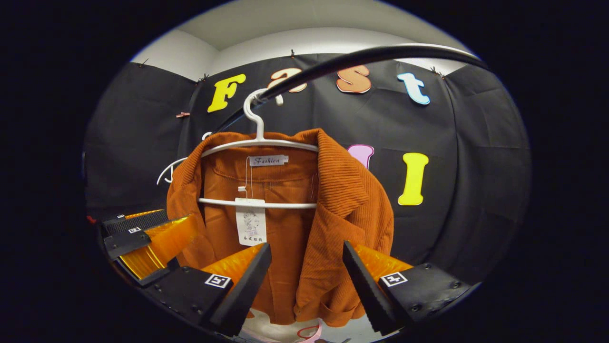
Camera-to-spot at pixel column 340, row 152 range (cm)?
19.5 centimeters
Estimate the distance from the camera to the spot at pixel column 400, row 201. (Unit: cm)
59.3 centimeters
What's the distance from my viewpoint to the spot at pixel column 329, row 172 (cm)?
18.5 centimeters
